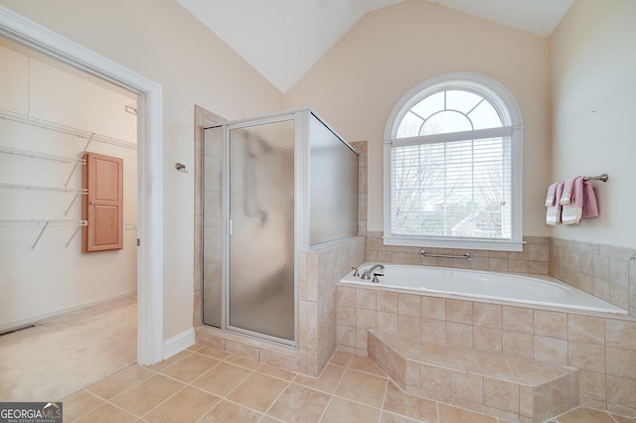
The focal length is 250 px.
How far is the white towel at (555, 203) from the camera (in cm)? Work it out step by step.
Edges: (556, 182), (552, 225)
Real span ≈ 36.4 cm
Span in the image = √((556 − 552)² + (225 − 182)²) = 43 px
Distance = focal length × real span ÷ span in the image = 250 × 36.4 ÷ 43 = 211.6 cm
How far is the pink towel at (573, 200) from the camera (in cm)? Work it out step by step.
Edges: (572, 178), (570, 225)
Real span ≈ 34.7 cm
Span in the image = √((572 − 570)² + (225 − 178)²) = 47 px
Distance = focal length × real span ÷ span in the image = 250 × 34.7 ÷ 47 = 184.6 cm
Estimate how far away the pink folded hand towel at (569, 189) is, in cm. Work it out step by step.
Edges: (574, 177), (563, 205)
Real span ≈ 23.4 cm
Span in the image = √((574 − 563)² + (205 − 177)²) = 30 px
Distance = focal length × real span ÷ span in the image = 250 × 23.4 ÷ 30 = 195.0 cm
